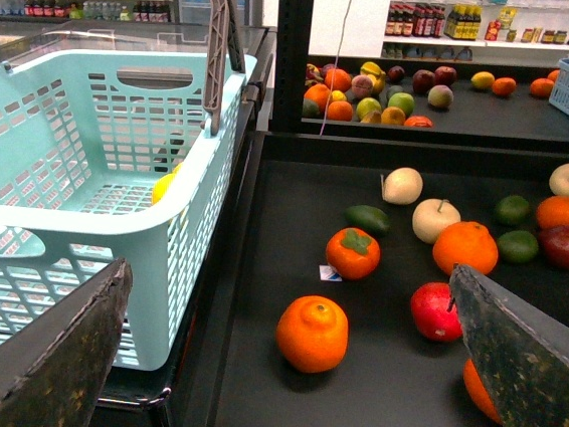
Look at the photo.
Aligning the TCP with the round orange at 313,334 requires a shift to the right.
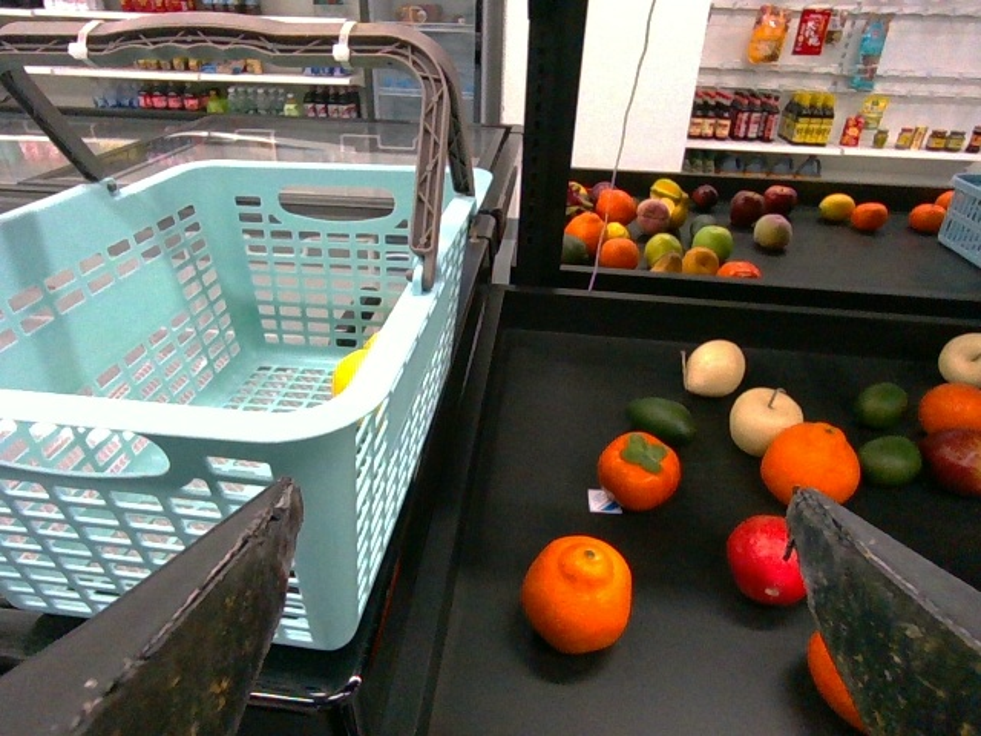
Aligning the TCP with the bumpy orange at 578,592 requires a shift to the right.
